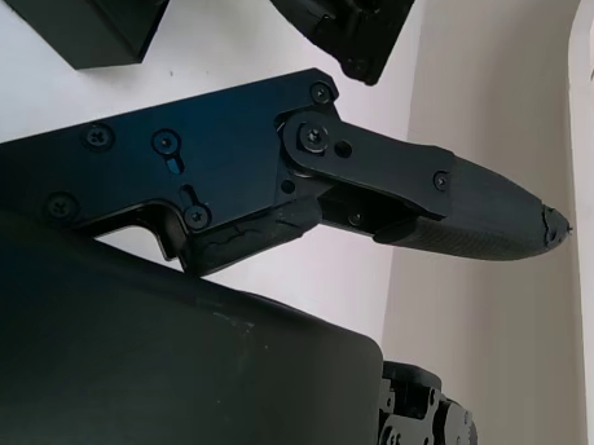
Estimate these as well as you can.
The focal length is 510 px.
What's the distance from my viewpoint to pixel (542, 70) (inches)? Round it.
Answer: 36 in
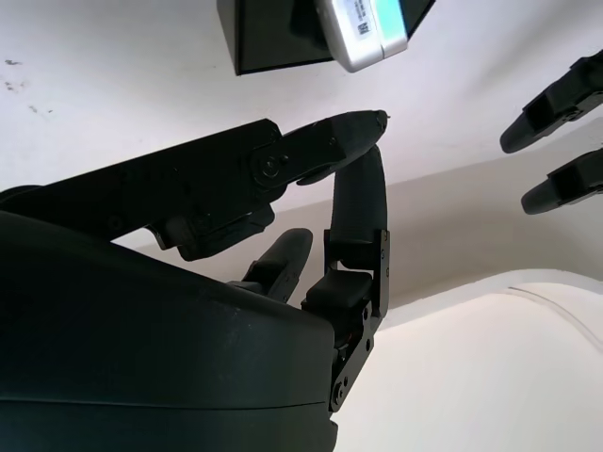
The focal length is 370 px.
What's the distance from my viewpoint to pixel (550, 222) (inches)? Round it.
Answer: 36 in
